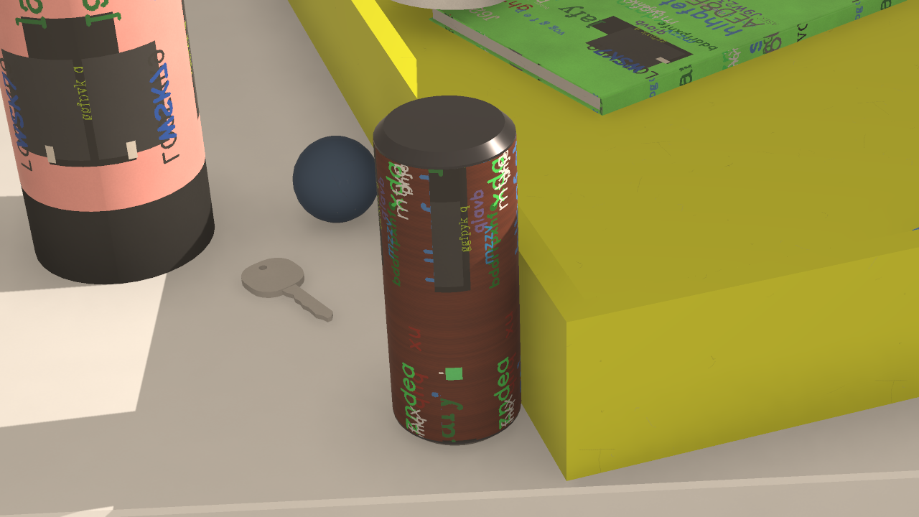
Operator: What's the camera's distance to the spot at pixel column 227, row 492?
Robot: 24.4 inches
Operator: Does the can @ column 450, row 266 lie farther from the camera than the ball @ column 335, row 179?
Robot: no
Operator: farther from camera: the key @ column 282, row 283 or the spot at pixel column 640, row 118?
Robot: the spot at pixel column 640, row 118
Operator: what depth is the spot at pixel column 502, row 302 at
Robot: 23.9 inches
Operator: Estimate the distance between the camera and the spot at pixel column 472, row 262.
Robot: 23.2 inches
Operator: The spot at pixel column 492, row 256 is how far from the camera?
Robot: 23.3 inches
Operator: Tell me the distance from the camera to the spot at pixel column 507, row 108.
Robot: 34.7 inches
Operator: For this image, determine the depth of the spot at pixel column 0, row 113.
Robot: 35.6 inches
